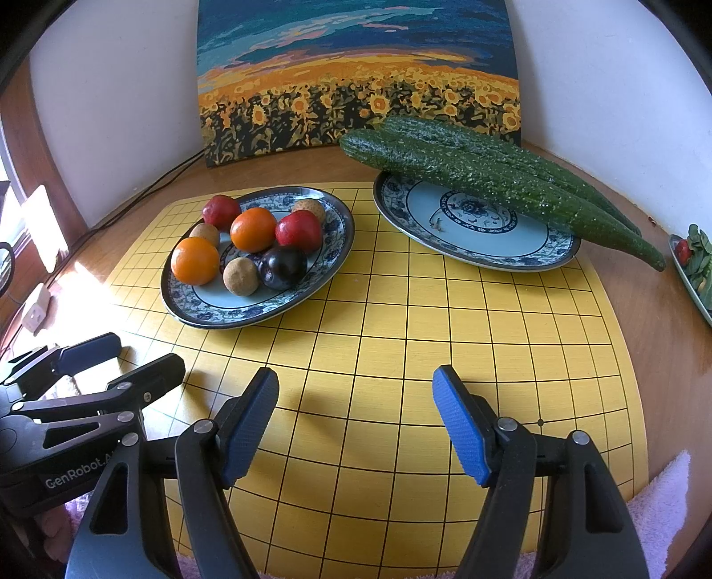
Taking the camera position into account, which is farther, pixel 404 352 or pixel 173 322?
pixel 173 322

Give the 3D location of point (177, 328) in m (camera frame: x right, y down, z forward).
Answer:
(-0.121, 0.021, 0.154)

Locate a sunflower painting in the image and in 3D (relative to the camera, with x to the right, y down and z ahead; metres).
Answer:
(356,76), at (-0.002, -0.304, 0.284)

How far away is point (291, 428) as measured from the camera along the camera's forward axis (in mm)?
114

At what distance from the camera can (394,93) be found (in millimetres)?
296

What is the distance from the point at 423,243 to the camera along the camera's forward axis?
0.510ft

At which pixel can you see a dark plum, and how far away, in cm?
[282,267], 14.4 cm

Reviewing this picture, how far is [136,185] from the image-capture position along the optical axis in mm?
360

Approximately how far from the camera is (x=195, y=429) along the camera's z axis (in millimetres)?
65

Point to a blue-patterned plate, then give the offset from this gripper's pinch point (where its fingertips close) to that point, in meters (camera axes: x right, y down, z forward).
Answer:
(213, 311), offset (-0.090, -0.028, 0.023)

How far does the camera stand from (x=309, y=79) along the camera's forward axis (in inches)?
11.26

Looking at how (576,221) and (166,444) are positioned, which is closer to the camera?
(166,444)

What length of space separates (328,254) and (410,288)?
5.7 centimetres

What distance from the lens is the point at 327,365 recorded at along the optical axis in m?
0.133

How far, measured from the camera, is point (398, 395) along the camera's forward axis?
0.121 m

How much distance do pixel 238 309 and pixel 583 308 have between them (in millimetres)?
226

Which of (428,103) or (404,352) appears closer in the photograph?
(404,352)

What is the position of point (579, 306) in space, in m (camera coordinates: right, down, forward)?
(0.150, 0.005, 0.140)

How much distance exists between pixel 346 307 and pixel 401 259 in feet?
0.167

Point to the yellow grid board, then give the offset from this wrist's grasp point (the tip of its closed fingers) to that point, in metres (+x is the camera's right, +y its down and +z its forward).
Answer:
(422, 339), offset (0.033, -0.015, 0.009)

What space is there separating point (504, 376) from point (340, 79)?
0.391 metres
